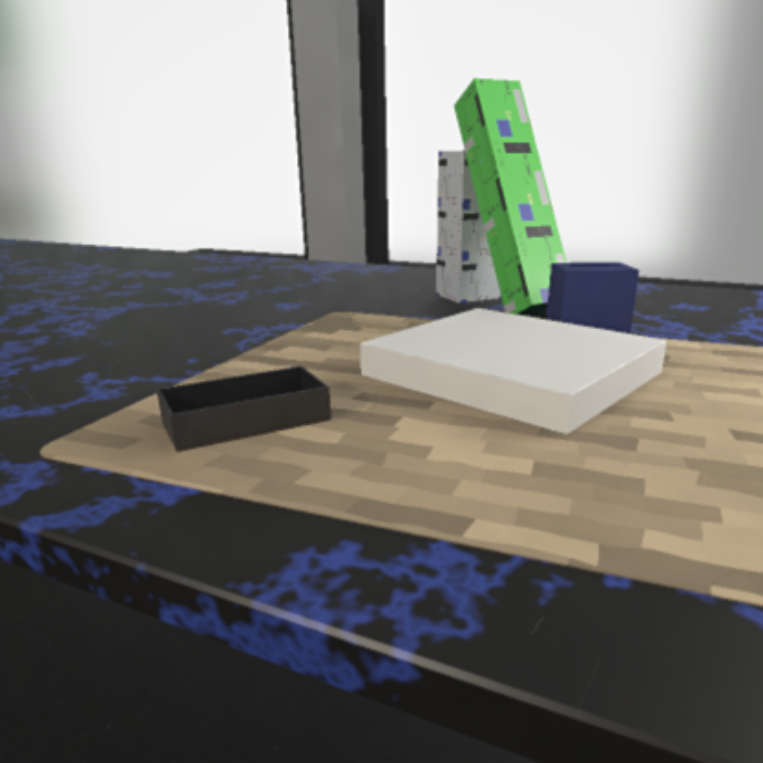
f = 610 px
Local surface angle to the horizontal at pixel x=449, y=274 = 90 degrees
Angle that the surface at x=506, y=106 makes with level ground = 60 degrees
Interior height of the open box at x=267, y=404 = 22 mm
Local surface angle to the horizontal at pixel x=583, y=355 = 0 degrees
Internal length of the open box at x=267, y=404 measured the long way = 95 mm
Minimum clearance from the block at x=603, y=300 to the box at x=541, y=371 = 22 mm
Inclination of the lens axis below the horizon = 19 degrees
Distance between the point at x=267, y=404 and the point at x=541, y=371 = 181 mm
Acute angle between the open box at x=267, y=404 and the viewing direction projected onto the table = 64 degrees
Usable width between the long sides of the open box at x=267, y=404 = 48 mm
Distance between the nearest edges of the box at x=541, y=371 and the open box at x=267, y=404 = 60 mm
